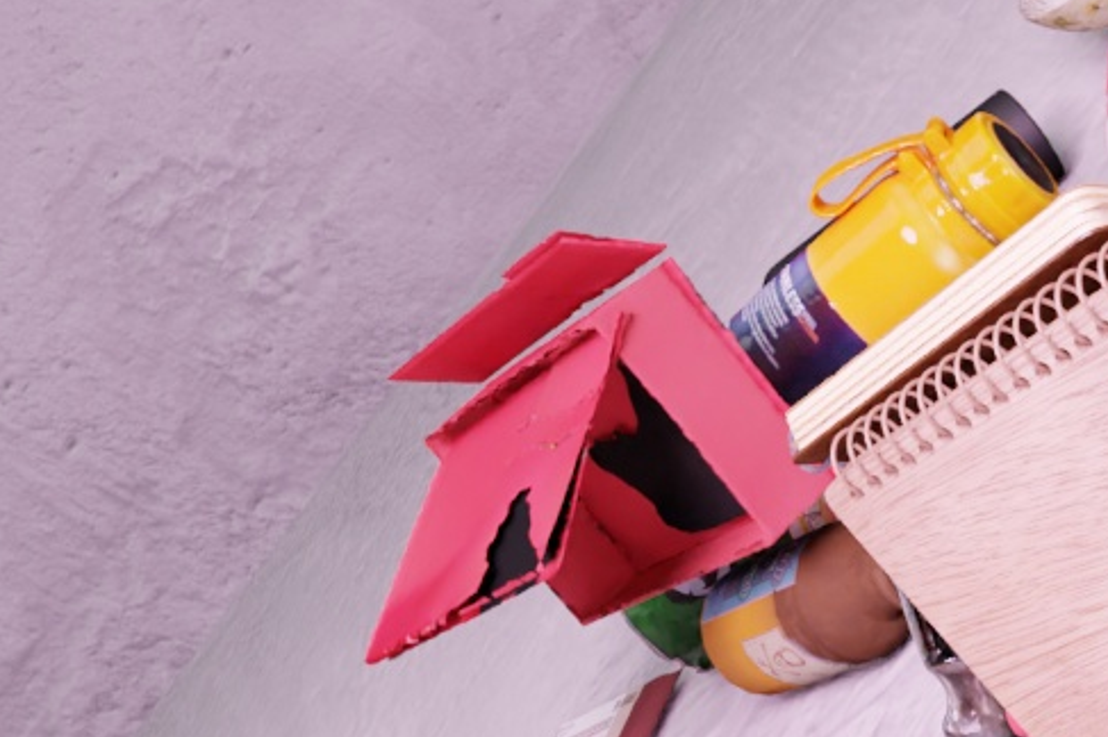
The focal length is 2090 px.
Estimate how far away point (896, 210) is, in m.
1.15
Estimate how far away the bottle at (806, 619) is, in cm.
98.6
